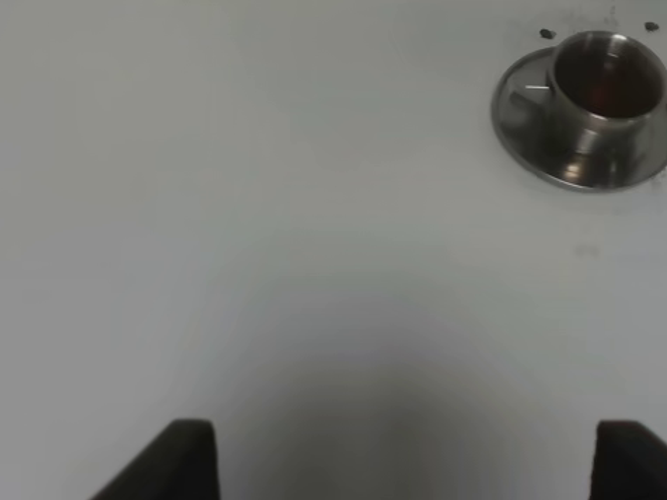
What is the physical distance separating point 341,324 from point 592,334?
0.114 m

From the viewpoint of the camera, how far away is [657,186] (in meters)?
0.426

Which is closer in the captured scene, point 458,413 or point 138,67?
point 458,413

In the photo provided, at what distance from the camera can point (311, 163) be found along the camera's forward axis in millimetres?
424

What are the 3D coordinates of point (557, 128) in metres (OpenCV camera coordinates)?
(0.110, -0.060, 0.412)

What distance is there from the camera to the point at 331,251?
0.399 metres

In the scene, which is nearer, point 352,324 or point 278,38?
point 352,324

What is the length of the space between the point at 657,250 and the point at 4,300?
30.1 centimetres

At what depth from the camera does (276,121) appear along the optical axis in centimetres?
43.7

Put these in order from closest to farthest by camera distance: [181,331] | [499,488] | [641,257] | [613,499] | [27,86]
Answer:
[613,499]
[499,488]
[181,331]
[641,257]
[27,86]

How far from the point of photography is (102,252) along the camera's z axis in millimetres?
393

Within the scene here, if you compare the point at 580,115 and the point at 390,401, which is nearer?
the point at 390,401

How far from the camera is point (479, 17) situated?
48.3 centimetres

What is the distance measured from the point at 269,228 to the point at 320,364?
7.3cm

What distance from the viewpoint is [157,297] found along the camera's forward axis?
0.382 m

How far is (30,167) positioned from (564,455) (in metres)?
0.277

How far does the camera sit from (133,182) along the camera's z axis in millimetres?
413

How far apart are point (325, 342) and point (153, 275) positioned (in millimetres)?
84

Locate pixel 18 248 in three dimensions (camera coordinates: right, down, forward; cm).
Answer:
(-14.0, -0.1, 39.2)

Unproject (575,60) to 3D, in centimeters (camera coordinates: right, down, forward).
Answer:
(11.6, -9.1, 40.3)

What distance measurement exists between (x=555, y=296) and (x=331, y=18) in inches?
7.97

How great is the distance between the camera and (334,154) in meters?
0.428

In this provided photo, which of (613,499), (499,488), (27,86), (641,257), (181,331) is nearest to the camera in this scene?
(613,499)
